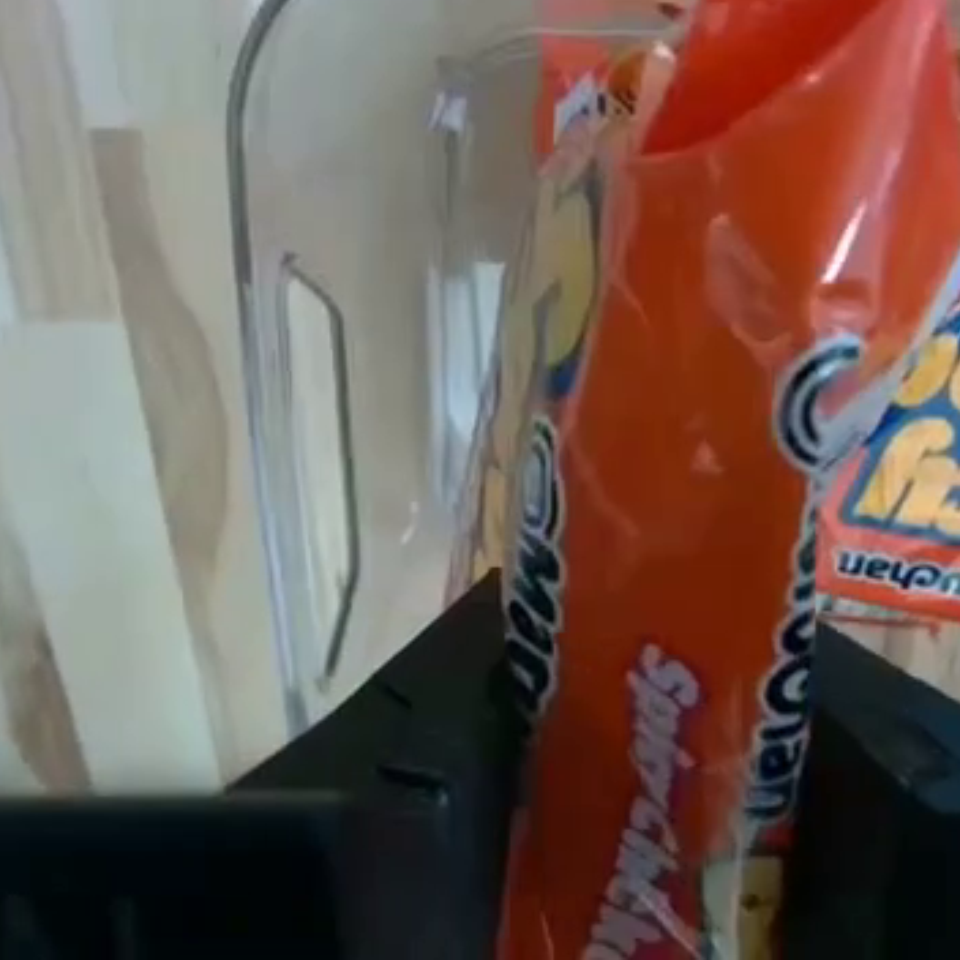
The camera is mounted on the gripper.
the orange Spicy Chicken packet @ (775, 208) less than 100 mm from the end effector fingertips yes
